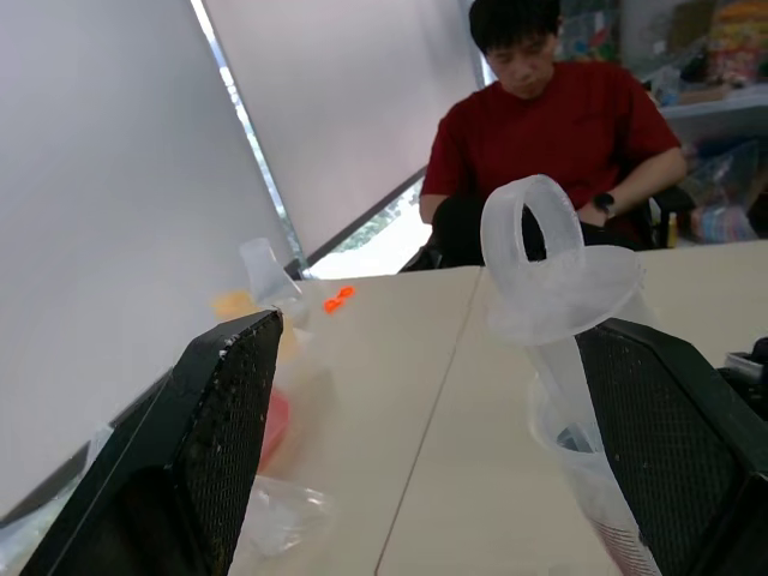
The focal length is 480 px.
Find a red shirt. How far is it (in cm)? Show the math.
Pixel: (593, 126)
Opposite edges: (441, 121), (678, 144)
Span in pixels = √((678 − 441)² + (144 − 121)²) = 238 px
Actual span ≈ 56.4 cm
Depth = focal length × actual span / span in pixels = 480 × 56.4 / 238 = 113.7 cm
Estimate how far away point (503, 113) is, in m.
1.151
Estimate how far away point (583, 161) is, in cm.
108.5
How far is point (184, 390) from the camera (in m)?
0.066
